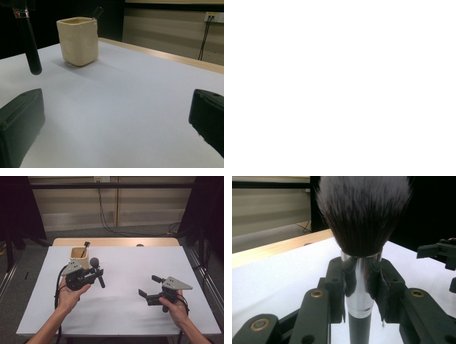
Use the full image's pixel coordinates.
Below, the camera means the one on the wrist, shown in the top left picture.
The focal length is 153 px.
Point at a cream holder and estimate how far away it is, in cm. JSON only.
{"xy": [78, 41], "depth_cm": 35.9}
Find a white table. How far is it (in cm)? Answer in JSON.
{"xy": [122, 92], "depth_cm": 29.5}
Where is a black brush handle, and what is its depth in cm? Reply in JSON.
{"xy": [29, 45], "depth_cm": 20.5}
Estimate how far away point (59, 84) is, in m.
0.329
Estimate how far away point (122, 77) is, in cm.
34.2
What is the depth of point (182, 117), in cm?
23.1
